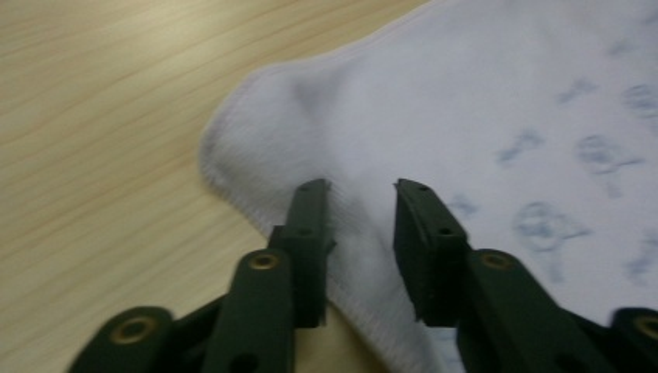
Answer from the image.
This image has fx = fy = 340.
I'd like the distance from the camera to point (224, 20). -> 16.2 cm
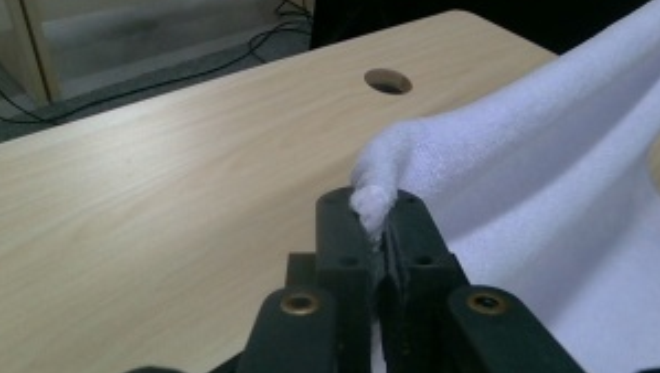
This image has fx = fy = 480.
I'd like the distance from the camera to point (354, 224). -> 9.4 cm
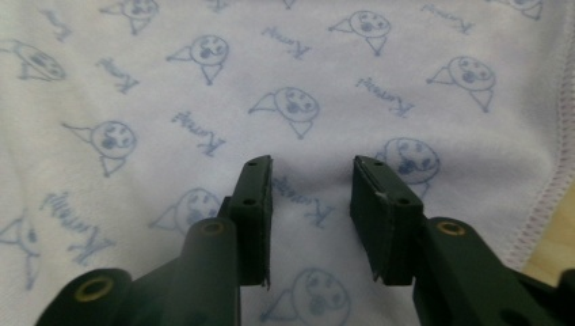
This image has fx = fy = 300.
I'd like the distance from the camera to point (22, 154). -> 12.1 cm
